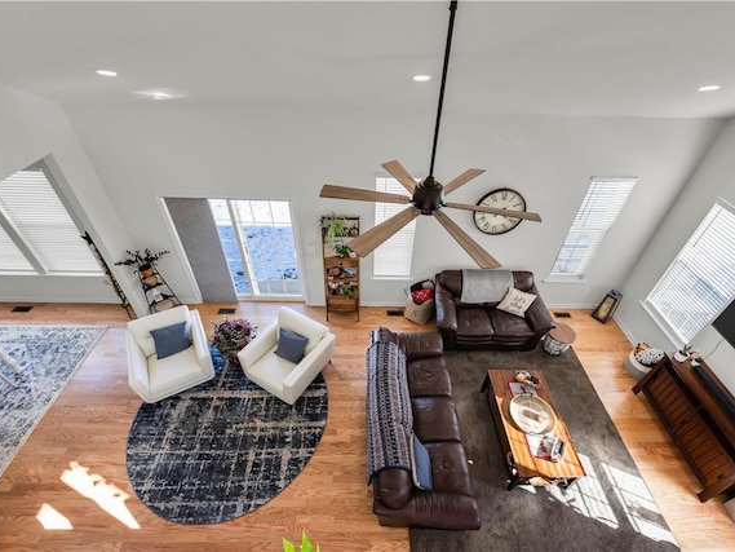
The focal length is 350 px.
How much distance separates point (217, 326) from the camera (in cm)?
503

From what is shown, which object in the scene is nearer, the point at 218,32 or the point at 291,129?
the point at 218,32

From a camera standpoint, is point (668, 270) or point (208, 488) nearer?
point (208, 488)

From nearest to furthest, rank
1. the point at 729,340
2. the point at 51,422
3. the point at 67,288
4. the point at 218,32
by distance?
1. the point at 218,32
2. the point at 729,340
3. the point at 51,422
4. the point at 67,288

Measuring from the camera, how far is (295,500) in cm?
380

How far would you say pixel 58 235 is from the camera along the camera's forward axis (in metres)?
5.50

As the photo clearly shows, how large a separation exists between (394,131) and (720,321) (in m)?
4.52

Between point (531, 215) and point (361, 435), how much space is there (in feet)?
11.0

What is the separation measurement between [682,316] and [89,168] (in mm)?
8398

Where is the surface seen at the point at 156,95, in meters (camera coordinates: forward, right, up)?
(3.76, -2.20, 1.90)

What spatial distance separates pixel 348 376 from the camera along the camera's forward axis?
502 centimetres

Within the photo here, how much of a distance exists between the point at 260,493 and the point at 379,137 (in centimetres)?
439

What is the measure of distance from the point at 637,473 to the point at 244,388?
501cm

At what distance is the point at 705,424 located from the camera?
12.3ft

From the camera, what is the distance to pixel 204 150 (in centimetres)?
463

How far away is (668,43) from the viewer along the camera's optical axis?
1.99 meters

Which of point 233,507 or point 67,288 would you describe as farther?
point 67,288

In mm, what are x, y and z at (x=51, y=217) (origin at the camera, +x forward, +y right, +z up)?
(5288, -4580, 844)

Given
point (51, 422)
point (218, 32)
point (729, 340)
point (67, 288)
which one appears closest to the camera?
point (218, 32)

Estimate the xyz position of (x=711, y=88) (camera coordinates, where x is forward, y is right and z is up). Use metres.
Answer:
(2.93, 3.06, 1.66)

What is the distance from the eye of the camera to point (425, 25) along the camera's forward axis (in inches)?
73.4

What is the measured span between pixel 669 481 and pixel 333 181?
5.53 meters

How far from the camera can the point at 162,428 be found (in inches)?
173
